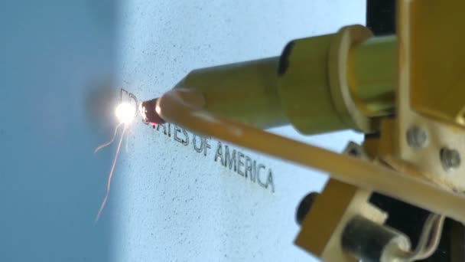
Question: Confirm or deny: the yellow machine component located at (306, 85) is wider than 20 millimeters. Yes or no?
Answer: Yes.

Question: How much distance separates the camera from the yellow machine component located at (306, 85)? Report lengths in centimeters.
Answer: Close to 27.6 centimeters.

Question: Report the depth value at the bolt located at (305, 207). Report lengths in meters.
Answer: Somewhere near 0.284 meters.

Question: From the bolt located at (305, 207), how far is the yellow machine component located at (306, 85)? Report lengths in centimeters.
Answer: My estimate is 4.3 centimeters.

